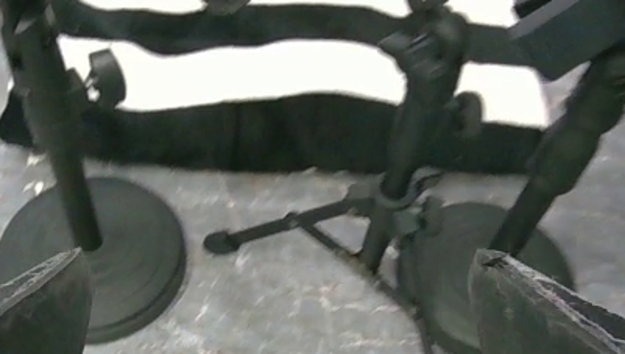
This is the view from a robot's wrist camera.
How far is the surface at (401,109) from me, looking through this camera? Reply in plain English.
I'd estimate 300 millimetres.
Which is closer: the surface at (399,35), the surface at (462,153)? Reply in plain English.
The surface at (399,35), I think.
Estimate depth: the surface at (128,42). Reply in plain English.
484 millimetres.
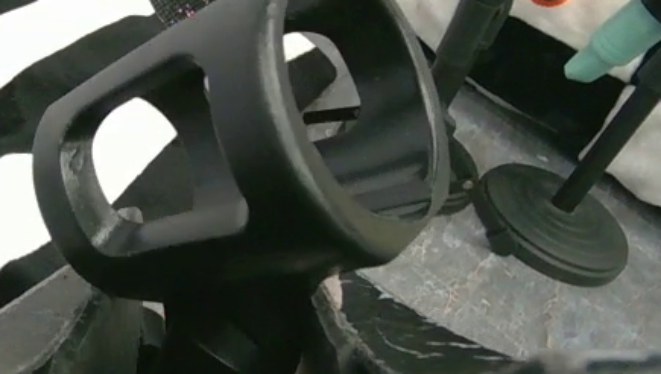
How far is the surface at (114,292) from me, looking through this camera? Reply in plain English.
I'd estimate 97 millimetres.
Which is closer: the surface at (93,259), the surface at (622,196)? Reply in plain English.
The surface at (93,259), I think.
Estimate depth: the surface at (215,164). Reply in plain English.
92 millimetres.
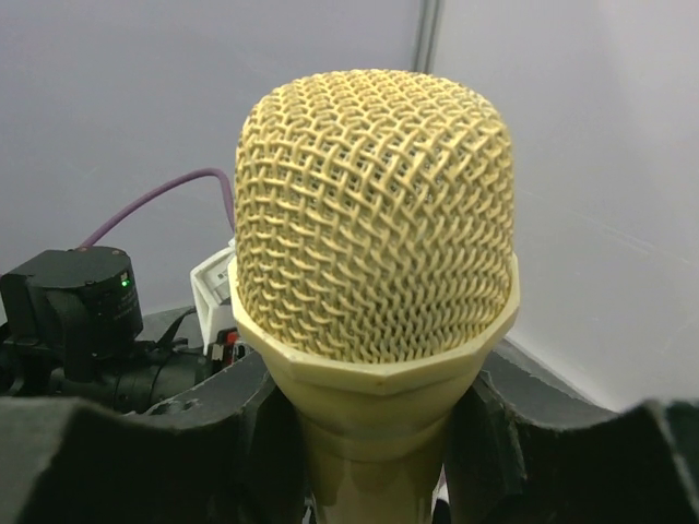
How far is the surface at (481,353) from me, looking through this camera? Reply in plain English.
I'd estimate 74 millimetres.
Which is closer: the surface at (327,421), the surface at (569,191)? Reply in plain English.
The surface at (327,421), I think.
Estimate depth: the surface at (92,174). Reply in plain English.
682 millimetres.
